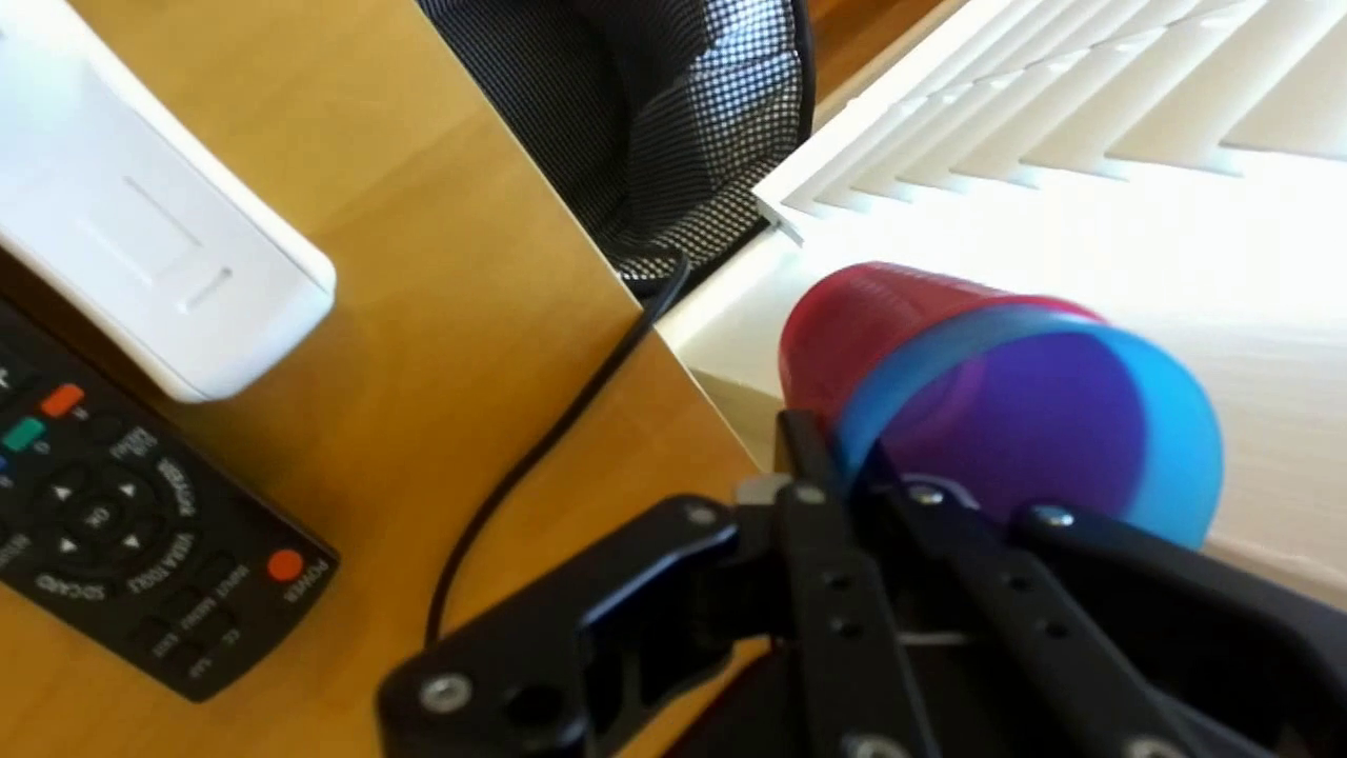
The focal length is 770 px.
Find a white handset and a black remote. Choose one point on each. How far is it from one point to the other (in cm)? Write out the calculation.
White handset: at (142, 230), depth ≈ 17.6 cm
Black remote: at (147, 549), depth ≈ 18.8 cm
Difference in the image plane ≈ 7.6 cm
Depth difference = 18.8 − 17.6 = 1.2 cm
Total distance = √(difference in the image plane² + depth difference²) = √(7.6² + 1.2²) = 7.7 cm
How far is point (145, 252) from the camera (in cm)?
17.7
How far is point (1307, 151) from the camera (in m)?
0.23
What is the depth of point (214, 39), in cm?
19.7
